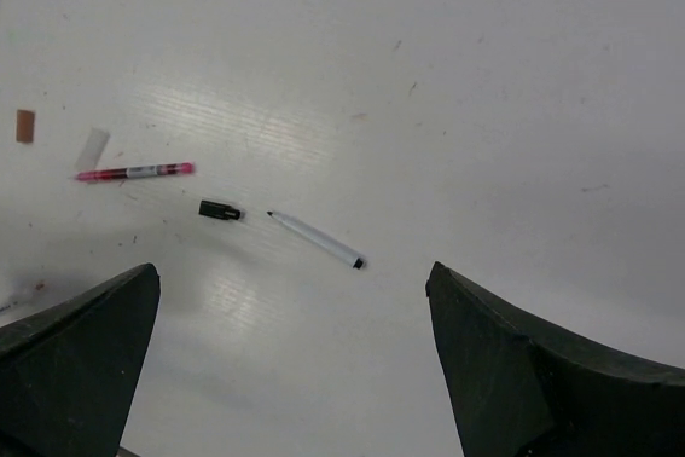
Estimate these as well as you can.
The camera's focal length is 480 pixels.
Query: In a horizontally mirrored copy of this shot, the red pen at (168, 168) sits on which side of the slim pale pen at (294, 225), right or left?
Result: Right.
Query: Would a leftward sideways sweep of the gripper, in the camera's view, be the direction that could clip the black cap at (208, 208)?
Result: Yes.
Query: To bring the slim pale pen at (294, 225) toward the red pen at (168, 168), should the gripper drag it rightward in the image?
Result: No.
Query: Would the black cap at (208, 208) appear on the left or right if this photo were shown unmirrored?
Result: Left.
